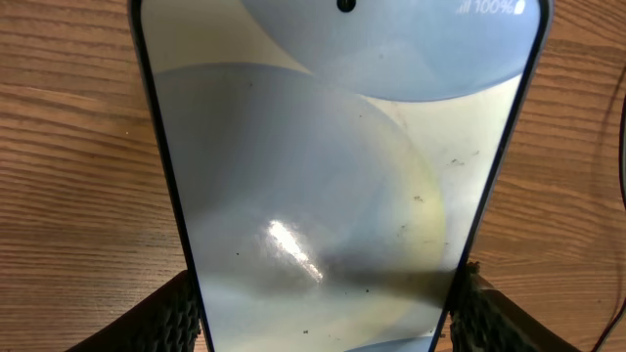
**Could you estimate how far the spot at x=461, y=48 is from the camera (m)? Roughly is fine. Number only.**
0.06

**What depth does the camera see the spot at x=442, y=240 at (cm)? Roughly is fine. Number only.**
8

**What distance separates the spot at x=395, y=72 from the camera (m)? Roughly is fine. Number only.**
0.06

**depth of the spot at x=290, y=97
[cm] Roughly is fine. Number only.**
6

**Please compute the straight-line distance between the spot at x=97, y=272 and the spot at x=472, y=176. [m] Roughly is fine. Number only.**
0.22

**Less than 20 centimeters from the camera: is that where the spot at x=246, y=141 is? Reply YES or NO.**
YES.

